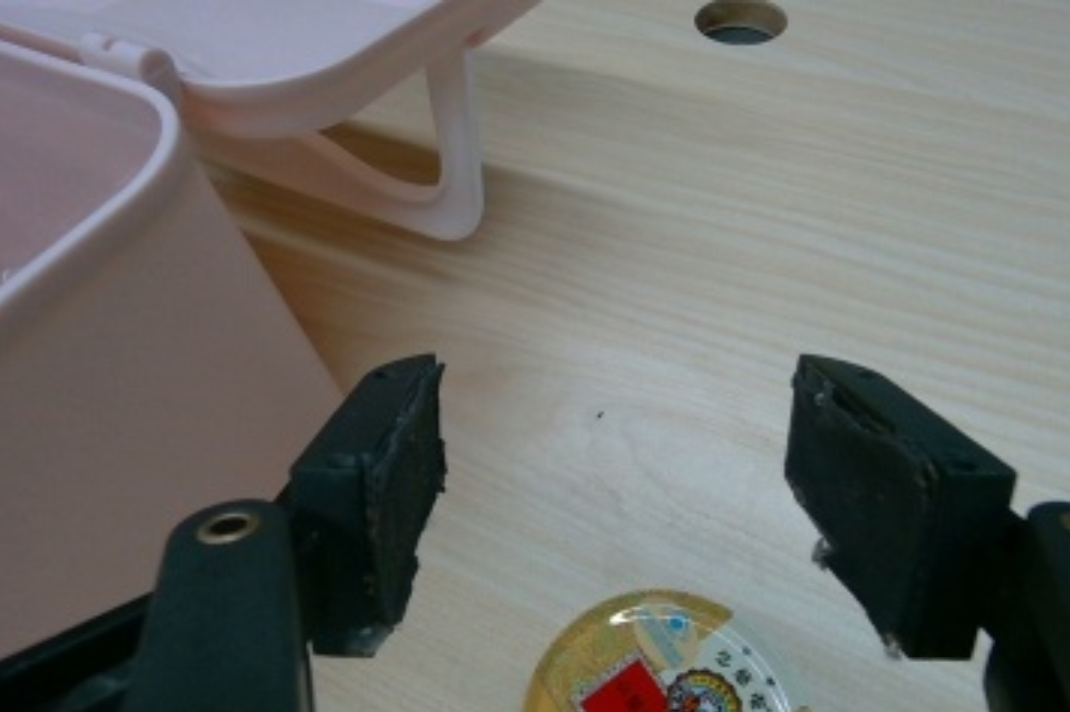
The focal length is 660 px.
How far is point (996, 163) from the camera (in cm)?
28.1
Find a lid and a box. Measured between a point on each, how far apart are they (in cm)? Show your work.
Lid: pixel (659, 659), depth ≈ 16.0 cm
Box: pixel (130, 392), depth ≈ 13.1 cm
Difference across the image ≈ 13.0 cm
Depth difference = 16.0 − 13.1 = 2.9 cm
Total distance = √(difference across the image² + depth difference²) = √(13.0² + 2.9²) = 13.3 cm
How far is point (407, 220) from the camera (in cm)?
25.9
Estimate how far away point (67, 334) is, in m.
0.12
